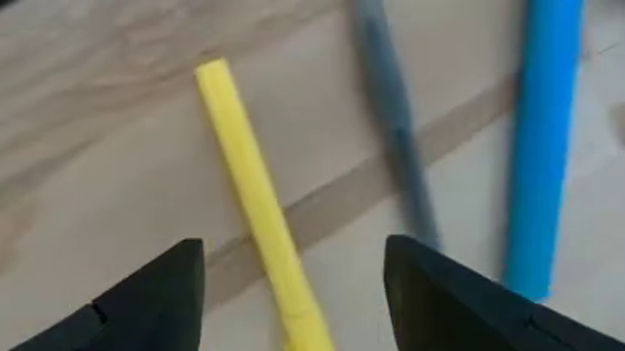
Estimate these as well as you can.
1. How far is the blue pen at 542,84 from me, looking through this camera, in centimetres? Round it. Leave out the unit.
17
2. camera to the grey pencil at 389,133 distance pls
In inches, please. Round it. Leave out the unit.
6
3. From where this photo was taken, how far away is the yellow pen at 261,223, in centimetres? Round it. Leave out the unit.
15
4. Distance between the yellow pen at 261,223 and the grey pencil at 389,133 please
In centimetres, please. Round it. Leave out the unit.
5
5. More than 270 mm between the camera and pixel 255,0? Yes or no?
No.
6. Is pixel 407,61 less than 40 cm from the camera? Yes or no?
Yes.
